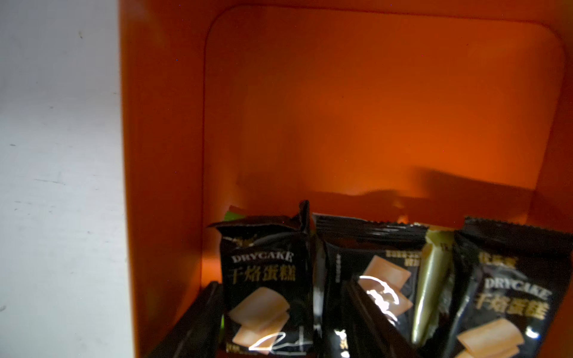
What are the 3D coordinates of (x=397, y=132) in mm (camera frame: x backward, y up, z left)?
(-108, 21, -61)

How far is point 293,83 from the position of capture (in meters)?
0.11

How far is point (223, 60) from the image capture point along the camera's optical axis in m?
0.11

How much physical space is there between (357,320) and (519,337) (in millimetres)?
82

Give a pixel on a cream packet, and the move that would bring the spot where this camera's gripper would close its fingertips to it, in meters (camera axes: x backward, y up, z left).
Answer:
(433, 279), offset (0.007, 0.008, -0.066)

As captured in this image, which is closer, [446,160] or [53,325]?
[446,160]

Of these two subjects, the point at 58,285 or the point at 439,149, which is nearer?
the point at 439,149

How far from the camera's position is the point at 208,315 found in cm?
7.2

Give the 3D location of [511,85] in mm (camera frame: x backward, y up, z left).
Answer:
(-101, 42, -115)

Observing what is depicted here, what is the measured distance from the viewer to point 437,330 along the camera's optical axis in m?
0.09

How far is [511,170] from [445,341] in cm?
8.9

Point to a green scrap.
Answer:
[230,215]

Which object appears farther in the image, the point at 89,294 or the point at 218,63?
the point at 89,294

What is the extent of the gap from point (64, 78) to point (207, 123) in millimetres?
88

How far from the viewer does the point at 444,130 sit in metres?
0.11

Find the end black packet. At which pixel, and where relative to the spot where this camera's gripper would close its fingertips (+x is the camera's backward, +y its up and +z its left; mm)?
(266, 279), offset (4, 6, 8)

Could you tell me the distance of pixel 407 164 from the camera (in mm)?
110

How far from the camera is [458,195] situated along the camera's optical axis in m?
0.11

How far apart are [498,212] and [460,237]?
0.05 m

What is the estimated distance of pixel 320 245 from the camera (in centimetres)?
9.3
